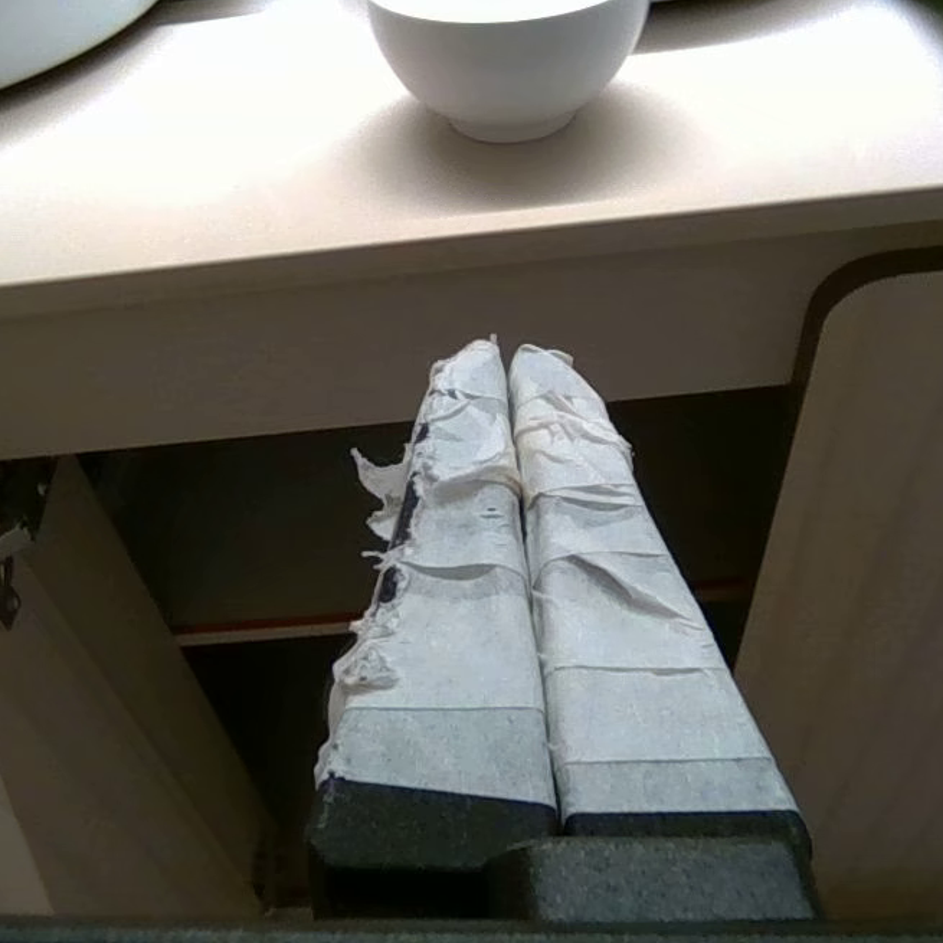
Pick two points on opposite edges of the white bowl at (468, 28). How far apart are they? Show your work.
Real size: about 9.9 cm
Edges: (373, 28), (642, 28)
Apparent size = 642 - 373 = 269 px
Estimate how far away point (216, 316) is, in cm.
36.3
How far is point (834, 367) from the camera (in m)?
0.396
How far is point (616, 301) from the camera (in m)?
0.373
